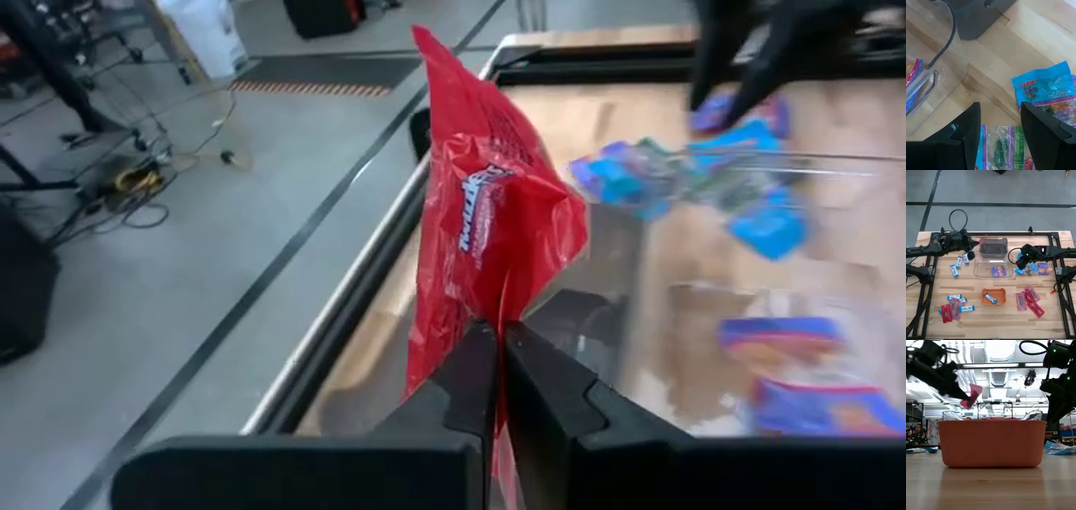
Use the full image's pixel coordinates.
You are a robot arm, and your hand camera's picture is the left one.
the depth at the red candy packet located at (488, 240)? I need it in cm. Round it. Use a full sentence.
The red candy packet located at (488, 240) has a depth from the camera of 10 cm.
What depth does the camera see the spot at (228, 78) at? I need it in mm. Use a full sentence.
The depth of the spot at (228, 78) is 3611 mm.
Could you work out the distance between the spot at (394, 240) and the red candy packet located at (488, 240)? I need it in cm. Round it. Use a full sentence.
The distance from the spot at (394, 240) to the red candy packet located at (488, 240) is 32 cm.
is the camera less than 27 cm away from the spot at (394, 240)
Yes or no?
No
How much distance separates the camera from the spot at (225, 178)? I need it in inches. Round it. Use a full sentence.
The spot at (225, 178) has a depth from the camera of 98 in.
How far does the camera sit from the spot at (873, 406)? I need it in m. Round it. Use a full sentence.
The z-distance from the camera to the spot at (873, 406) is 0.25 m.
